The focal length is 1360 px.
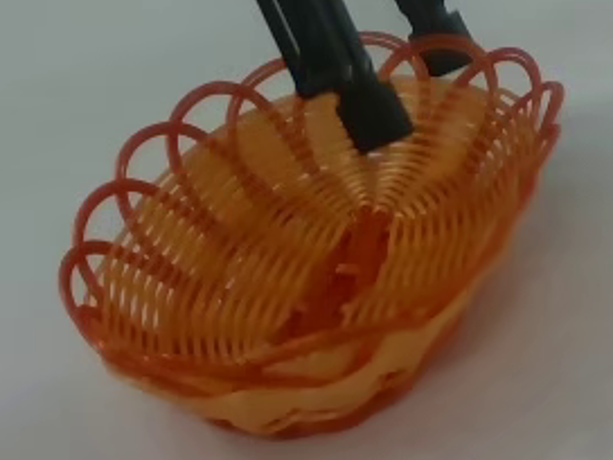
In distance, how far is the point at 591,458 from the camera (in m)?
0.32

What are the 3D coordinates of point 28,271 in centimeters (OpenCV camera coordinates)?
(-9.1, 1.4, 44.6)

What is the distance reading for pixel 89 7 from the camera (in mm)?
665

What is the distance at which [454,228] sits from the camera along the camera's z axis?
0.37m

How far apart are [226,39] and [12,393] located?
0.25 m

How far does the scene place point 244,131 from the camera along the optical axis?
0.41 m

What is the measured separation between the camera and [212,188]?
39.8 centimetres

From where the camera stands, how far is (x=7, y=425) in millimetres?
374

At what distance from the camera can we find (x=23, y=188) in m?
0.50

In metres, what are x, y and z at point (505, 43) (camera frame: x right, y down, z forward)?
(0.080, -0.074, 0.542)

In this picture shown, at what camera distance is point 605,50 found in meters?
0.52

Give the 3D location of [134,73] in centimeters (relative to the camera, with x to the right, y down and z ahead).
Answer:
(-7.4, -6.7, 57.9)

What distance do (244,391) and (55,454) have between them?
6.9cm

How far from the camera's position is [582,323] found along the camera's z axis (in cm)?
37.0

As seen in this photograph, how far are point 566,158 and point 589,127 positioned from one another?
0.03 m
